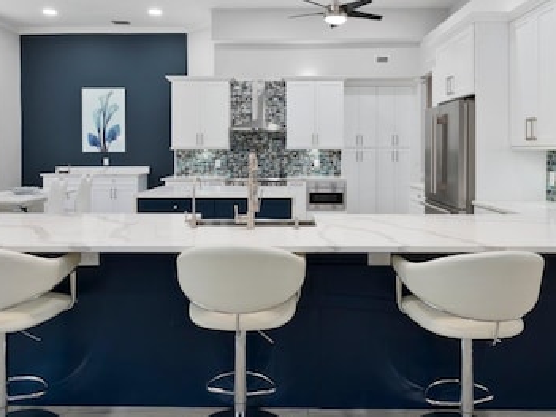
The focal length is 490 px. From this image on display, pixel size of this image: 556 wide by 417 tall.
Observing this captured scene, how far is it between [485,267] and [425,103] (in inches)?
208

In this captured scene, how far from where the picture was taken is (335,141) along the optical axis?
21.7 ft

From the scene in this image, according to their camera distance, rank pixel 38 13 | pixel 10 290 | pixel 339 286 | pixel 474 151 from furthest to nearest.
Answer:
pixel 38 13
pixel 474 151
pixel 339 286
pixel 10 290

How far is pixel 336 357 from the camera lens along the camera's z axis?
7.79 ft

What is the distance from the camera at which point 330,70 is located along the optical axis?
6592 mm

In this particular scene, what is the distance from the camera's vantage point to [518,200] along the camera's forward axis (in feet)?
13.4

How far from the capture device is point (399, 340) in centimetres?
235

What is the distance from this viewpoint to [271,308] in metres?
1.82

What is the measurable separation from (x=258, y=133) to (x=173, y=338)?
4.97 metres

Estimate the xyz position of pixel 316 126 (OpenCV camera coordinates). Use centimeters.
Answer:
(52, -114, 660)

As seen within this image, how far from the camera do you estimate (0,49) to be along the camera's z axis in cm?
710

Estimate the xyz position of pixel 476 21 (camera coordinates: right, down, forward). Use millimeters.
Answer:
(1635, -1547, 3894)

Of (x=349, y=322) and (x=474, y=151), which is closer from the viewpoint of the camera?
(x=349, y=322)

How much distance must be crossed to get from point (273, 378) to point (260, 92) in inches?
195

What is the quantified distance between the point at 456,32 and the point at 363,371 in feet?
10.7

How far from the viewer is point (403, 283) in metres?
2.07

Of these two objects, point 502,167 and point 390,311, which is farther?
point 502,167

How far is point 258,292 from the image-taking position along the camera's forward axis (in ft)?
5.69

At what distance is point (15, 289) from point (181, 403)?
1.01 meters

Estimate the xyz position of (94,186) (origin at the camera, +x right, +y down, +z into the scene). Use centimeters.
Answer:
(-270, -35, 727)

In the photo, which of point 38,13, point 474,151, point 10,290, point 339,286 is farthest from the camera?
point 38,13

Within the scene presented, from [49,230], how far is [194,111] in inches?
184

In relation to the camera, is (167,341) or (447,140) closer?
(167,341)
